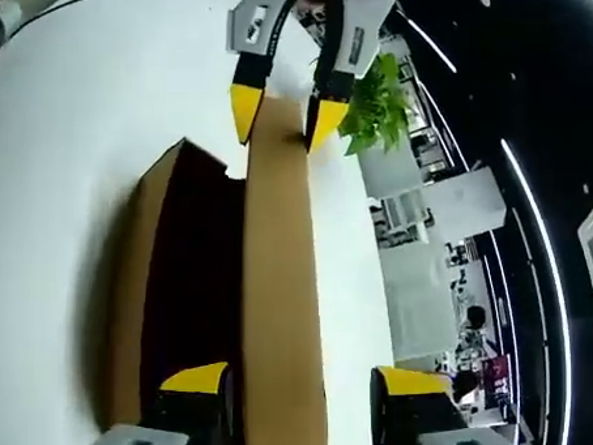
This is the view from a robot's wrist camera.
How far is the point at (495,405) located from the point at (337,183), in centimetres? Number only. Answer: 323.7
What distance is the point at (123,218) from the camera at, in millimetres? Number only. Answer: 255
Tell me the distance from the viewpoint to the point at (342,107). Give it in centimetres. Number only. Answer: 18.7
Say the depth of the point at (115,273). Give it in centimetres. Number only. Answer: 22.9
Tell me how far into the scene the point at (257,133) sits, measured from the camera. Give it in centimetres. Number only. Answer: 19.9
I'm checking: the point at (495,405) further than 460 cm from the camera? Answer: no
